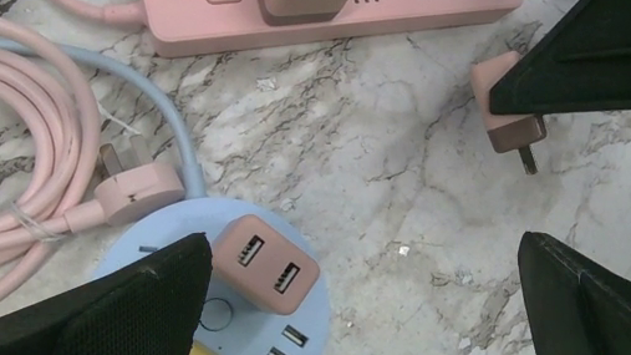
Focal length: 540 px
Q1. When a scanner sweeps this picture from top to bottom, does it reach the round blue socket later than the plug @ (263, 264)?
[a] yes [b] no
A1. [a] yes

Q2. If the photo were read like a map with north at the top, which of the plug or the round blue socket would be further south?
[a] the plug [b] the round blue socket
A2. [b] the round blue socket

